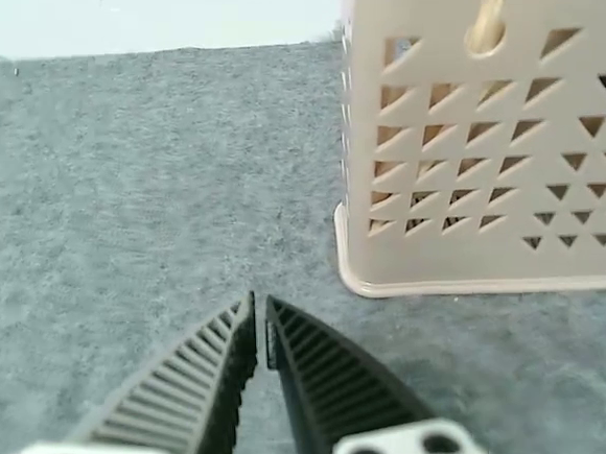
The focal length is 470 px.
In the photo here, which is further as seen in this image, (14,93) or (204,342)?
(14,93)

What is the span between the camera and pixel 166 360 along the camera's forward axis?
98 millimetres

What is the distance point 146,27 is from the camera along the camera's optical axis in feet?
1.229

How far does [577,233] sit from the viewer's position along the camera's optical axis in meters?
0.186

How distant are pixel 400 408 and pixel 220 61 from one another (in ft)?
1.034

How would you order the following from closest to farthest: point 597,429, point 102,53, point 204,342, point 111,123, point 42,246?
point 204,342 < point 597,429 < point 42,246 < point 111,123 < point 102,53

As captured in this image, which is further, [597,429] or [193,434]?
[597,429]

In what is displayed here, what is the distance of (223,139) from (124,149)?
0.200 ft

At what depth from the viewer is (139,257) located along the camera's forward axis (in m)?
0.244

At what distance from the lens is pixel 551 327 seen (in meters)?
0.202

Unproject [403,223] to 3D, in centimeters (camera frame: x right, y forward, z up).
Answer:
(3.9, 18.3, 0.1)

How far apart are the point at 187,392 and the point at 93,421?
0.054 ft

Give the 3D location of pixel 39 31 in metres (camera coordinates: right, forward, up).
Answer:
(-0.211, 0.377, 0.156)

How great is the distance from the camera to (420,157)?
159 mm

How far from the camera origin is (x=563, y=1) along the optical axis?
0.123 meters

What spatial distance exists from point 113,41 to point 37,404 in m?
0.288

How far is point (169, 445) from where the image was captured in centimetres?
7.8

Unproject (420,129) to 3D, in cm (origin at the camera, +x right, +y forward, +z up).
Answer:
(3.8, 15.2, 3.1)

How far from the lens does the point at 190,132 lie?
0.300 meters

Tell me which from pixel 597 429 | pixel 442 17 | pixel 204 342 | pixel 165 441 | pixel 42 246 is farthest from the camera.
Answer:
pixel 42 246

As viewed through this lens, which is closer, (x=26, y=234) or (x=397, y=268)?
(x=397, y=268)

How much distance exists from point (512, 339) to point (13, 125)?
0.326 meters

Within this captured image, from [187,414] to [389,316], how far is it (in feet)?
0.459
